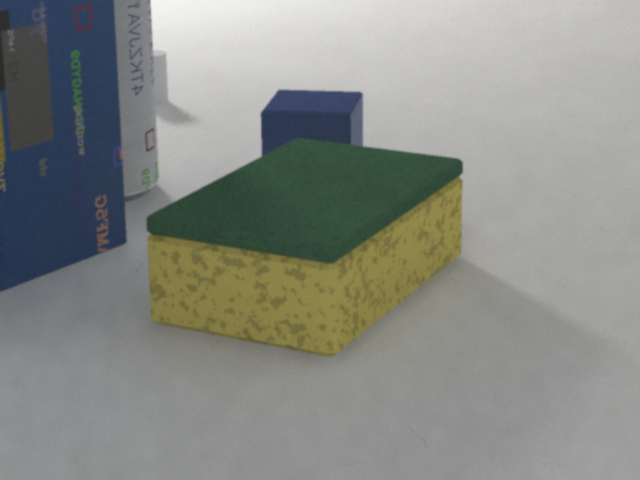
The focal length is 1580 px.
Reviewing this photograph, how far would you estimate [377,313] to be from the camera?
0.532m

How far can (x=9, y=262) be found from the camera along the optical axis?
567mm

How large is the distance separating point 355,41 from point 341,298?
0.481 meters

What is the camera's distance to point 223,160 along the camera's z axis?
723mm

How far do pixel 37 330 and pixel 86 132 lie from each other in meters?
0.088

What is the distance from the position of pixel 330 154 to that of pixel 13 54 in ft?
0.403

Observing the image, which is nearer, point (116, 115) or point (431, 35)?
point (116, 115)

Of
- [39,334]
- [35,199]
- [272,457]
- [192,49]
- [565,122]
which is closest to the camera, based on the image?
[272,457]

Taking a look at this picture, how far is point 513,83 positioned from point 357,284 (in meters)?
0.370

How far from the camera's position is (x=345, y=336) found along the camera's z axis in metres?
0.511

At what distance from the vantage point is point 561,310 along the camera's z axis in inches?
21.47

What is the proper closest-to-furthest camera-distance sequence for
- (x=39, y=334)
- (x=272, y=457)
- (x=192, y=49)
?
(x=272, y=457) < (x=39, y=334) < (x=192, y=49)

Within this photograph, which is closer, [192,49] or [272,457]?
[272,457]

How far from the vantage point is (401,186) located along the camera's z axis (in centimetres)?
55.4

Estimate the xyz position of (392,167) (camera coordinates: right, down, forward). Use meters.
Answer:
(0.026, -0.026, 0.576)

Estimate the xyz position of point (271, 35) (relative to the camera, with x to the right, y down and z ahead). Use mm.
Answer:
(-30, -127, 984)

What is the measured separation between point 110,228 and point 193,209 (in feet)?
0.274

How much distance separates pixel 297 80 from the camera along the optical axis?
0.870 metres

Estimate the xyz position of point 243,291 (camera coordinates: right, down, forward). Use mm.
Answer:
(-25, 17, 515)

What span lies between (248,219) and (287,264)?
0.086 ft

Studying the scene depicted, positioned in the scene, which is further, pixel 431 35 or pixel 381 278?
pixel 431 35

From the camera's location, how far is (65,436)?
17.99 inches

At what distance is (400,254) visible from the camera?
54.3cm
